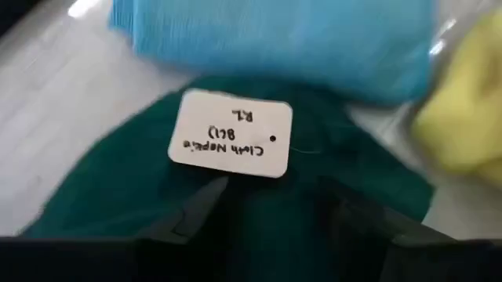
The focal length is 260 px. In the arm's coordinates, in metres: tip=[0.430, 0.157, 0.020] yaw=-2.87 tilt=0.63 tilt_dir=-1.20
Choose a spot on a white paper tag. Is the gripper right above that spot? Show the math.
White paper tag: at (230, 134)
Where the gripper would land: (276, 187)
Offset right in the image ≈ -0.018 m
Offset up in the image ≈ 0.018 m
Image right, in the arm's axes = (cos(yaw), sin(yaw)) = (cos(-2.87), sin(-2.87)) = (-0.963, -0.268)
Image up, in the arm's axes = (-sin(yaw), cos(yaw)) = (0.268, -0.963)
Move = offset right × image right + offset up × image up = -0.018 × (-0.963, -0.268) + 0.018 × (0.268, -0.963) = (0.022, -0.013) m
Goal = tip + move = (0.430, 0.157) + (0.022, -0.013) = (0.452, 0.144) m
Length of the move = √(0.022² + (-0.013)²) = 0.026 m
Lined up (within 0.02 m)? 0.026 ≥ 0.02, so no
